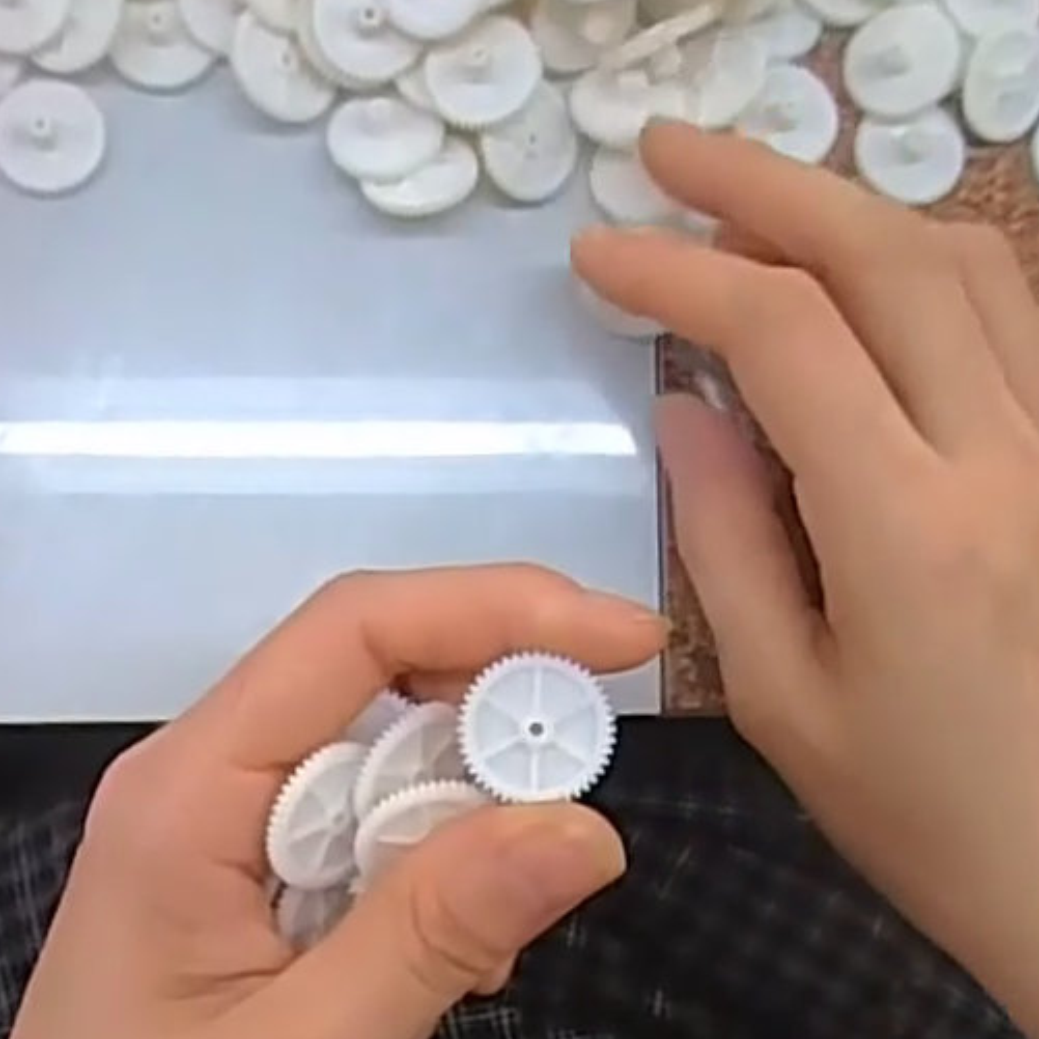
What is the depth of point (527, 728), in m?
0.20
